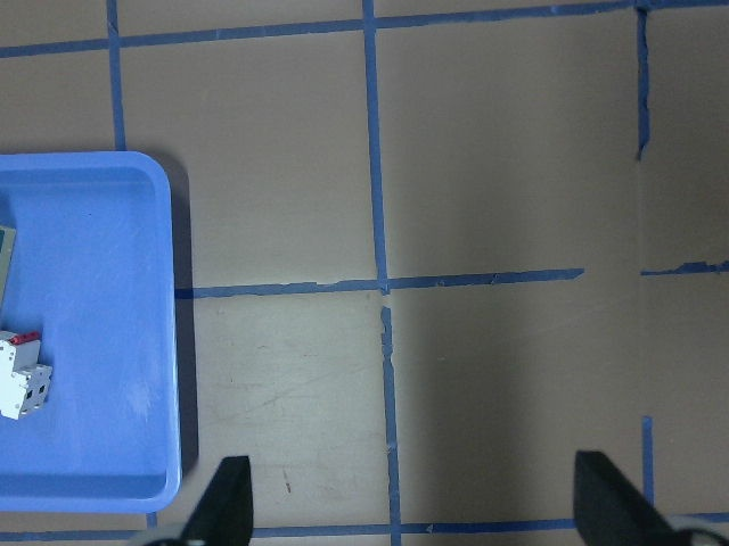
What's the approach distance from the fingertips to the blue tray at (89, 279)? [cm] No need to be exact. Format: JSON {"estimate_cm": 35}
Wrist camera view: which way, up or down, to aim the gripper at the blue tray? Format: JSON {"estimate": "up"}
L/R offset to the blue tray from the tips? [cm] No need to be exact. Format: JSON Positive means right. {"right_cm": -28}
